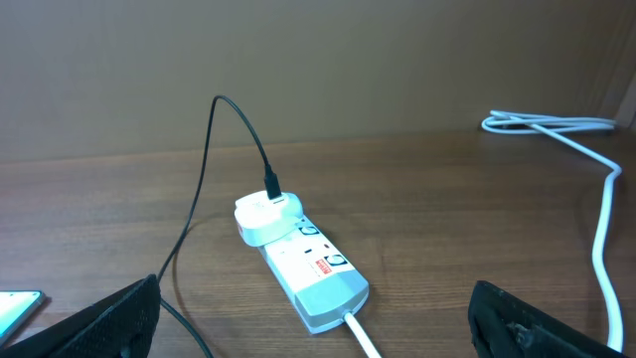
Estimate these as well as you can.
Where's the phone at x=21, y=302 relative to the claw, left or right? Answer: left
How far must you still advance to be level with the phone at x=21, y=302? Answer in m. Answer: 0.161 m
